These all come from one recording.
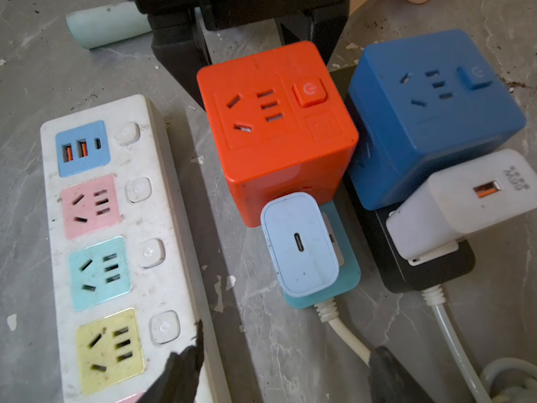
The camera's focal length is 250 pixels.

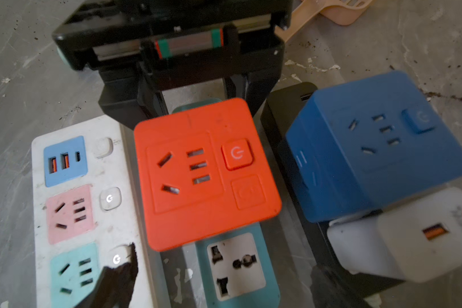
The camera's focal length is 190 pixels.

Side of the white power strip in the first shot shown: left.
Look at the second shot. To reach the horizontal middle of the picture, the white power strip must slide right.
